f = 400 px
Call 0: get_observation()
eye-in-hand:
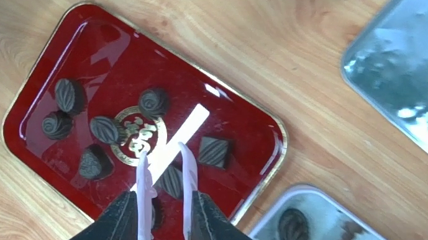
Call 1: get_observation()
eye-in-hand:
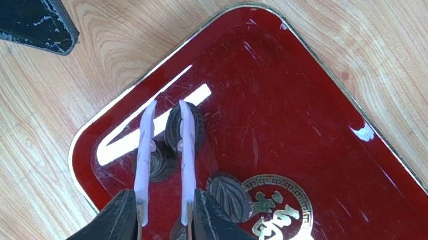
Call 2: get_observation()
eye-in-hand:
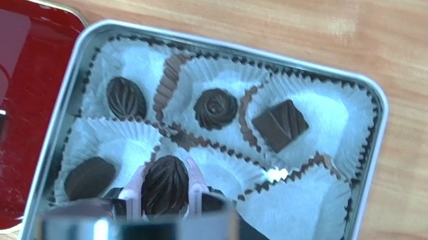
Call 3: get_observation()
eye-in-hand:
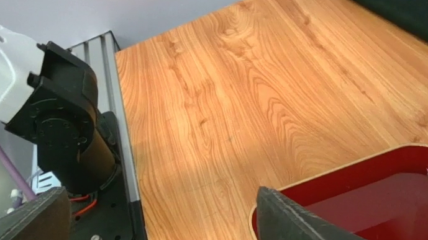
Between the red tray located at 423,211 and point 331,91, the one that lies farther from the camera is point 331,91.
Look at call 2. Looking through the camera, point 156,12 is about 0.300 metres away.
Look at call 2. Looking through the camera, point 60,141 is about 0.242 metres away.
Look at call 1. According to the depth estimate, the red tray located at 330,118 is 0.264 metres from the camera.
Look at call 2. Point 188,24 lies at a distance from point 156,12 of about 0.026 metres.
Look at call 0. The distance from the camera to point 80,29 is 0.383 metres.
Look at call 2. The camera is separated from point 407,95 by 0.286 metres.
